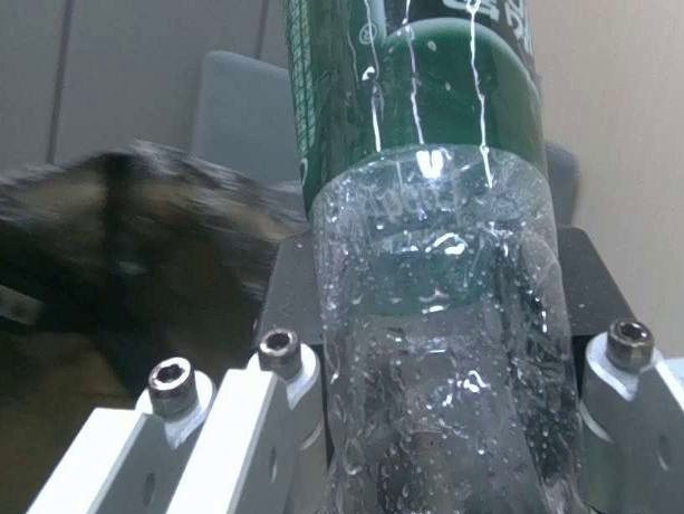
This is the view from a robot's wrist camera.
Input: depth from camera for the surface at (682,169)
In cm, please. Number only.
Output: 100.8
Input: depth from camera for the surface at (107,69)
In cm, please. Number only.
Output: 154.8
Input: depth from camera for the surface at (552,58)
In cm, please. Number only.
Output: 135.5
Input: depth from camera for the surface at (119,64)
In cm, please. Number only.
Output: 155.8
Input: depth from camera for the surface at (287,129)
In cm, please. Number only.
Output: 164.7
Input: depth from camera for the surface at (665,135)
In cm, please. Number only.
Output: 104.4
